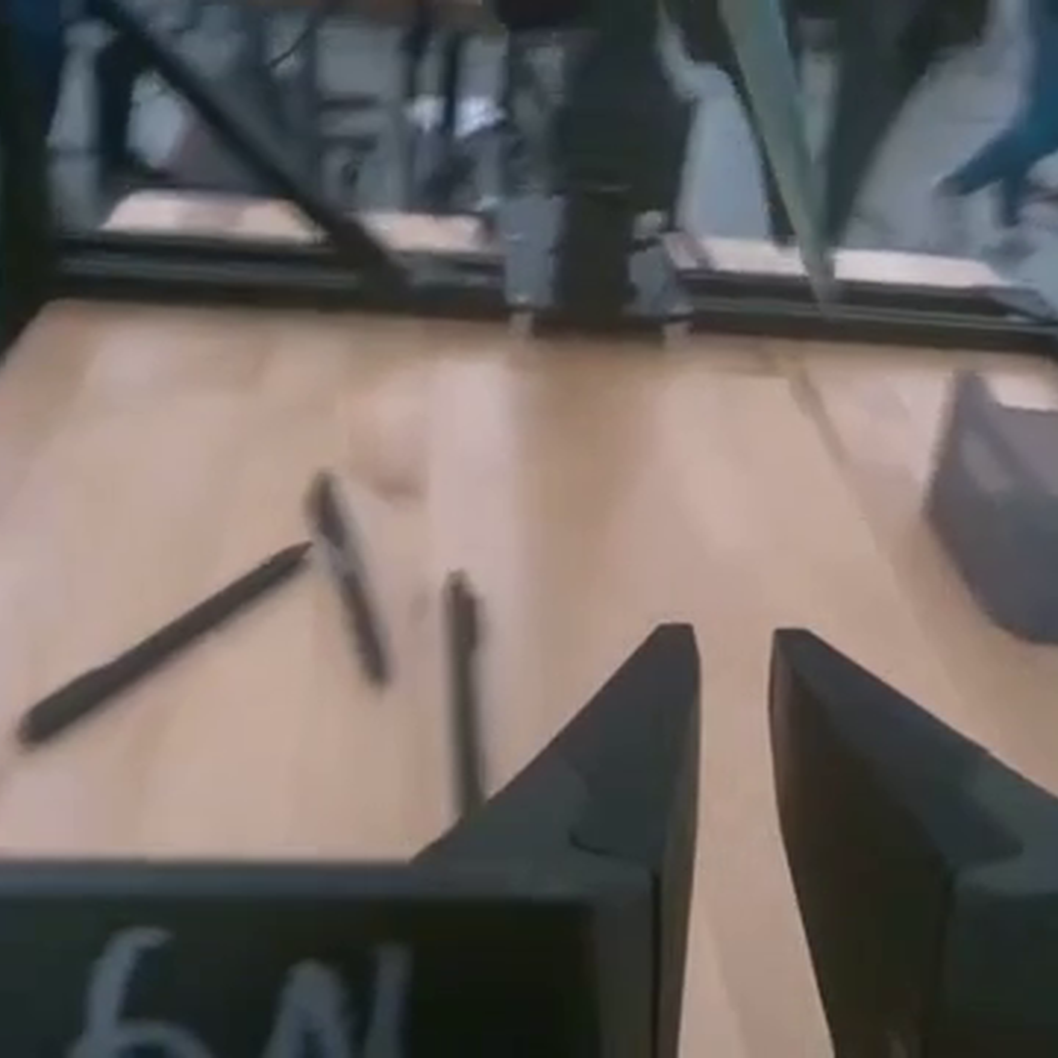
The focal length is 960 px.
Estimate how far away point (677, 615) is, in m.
0.446
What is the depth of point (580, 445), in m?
0.554
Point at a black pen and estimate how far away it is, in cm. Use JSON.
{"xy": [107, 680], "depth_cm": 36.1}
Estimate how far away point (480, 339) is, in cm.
64.3
